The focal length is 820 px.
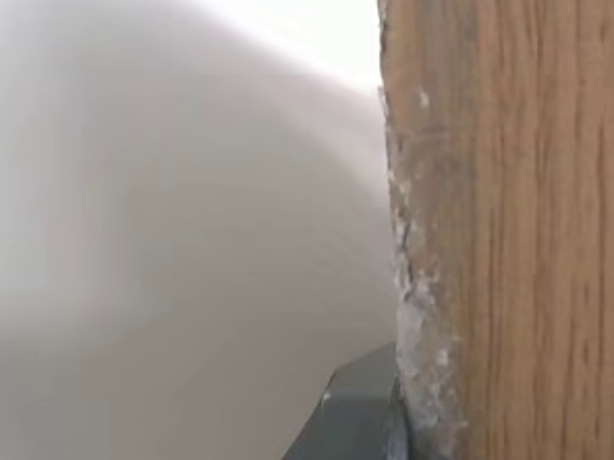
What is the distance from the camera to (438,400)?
0.06 metres

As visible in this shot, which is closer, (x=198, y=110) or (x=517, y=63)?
(x=517, y=63)

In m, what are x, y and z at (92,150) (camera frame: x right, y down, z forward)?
(-0.033, -0.012, 0.137)

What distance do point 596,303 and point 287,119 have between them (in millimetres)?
116

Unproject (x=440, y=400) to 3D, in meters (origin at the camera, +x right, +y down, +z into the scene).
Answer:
(0.011, 0.014, 0.064)

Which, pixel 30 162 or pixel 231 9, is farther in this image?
pixel 231 9

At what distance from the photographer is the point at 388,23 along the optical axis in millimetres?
64

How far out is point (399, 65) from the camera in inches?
2.50

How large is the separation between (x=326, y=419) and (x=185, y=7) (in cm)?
11.6

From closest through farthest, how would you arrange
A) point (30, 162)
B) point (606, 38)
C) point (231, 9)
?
1. point (606, 38)
2. point (30, 162)
3. point (231, 9)

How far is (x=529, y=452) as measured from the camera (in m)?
0.06

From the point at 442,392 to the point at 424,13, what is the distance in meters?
0.03

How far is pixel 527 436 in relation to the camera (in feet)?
0.20

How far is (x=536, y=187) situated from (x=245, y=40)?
0.12 meters

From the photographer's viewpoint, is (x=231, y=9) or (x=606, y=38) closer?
(x=606, y=38)

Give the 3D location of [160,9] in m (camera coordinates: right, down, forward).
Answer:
(-0.026, -0.041, 0.163)

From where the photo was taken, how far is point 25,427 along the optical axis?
0.11 m

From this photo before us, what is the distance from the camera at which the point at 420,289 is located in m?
0.06

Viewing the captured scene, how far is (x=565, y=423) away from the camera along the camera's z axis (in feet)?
0.20

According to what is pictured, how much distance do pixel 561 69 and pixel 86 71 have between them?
0.10 metres

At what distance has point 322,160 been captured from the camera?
0.17 m

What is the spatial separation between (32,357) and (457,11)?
0.256 ft

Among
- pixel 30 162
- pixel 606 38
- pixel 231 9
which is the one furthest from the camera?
pixel 231 9
